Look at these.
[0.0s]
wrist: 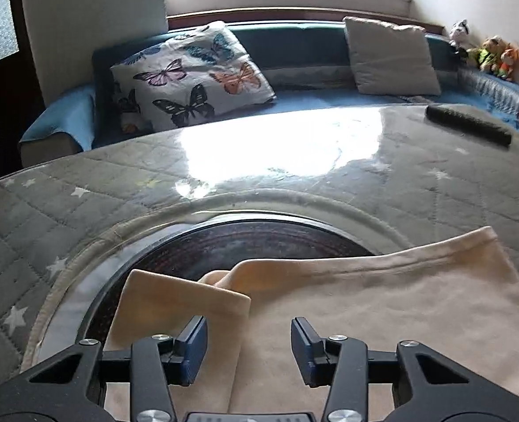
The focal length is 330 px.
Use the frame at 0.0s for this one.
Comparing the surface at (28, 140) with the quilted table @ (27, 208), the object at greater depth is the surface at (28, 140).
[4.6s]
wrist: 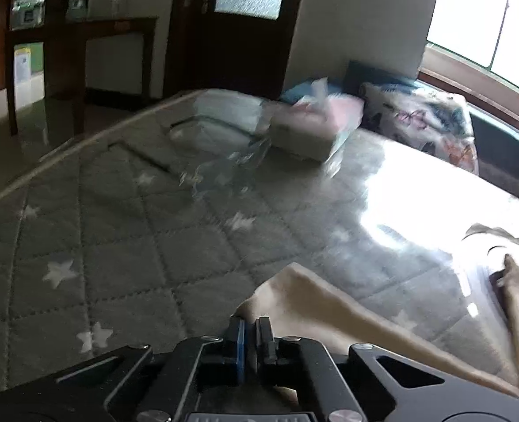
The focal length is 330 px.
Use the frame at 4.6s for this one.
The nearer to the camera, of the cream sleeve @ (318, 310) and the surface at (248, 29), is the cream sleeve @ (318, 310).
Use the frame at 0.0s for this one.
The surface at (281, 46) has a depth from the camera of 161cm.
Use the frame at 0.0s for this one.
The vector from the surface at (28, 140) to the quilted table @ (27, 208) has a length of 81cm.
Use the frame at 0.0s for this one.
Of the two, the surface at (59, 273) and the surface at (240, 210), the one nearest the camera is the surface at (59, 273).
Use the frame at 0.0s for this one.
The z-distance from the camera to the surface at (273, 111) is 141cm.
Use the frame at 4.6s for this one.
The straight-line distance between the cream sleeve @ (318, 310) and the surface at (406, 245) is 19cm.
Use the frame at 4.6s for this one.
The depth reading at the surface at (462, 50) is 208cm.
